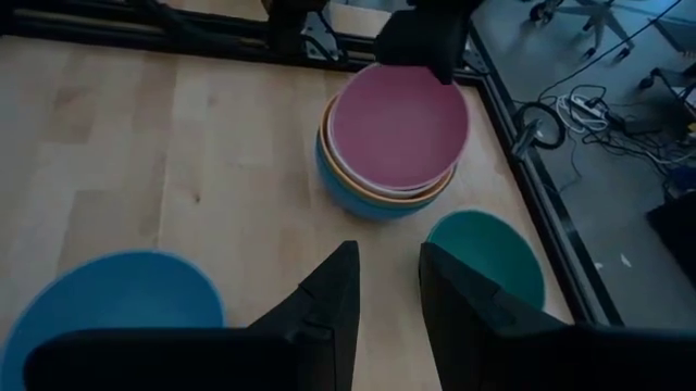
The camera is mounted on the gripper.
Operator: If I'm looking through this camera, how far away is the point at (x=319, y=90)?
A) 0.562 m
B) 0.295 m
C) 0.082 m
D) 0.155 m
Robot: A
Operator: distance camera the point at (x=91, y=165)
A) 1.374 m
B) 0.745 m
C) 0.219 m
D) 0.404 m
Robot: D
Operator: Is it the point at (x=269, y=150) or the point at (x=642, y=100) that's farther from the camera?
A) the point at (x=269, y=150)
B) the point at (x=642, y=100)
Robot: B
Operator: Which has the larger depth value, the point at (x=67, y=164) or the point at (x=550, y=240)?
A) the point at (x=550, y=240)
B) the point at (x=67, y=164)
Robot: A
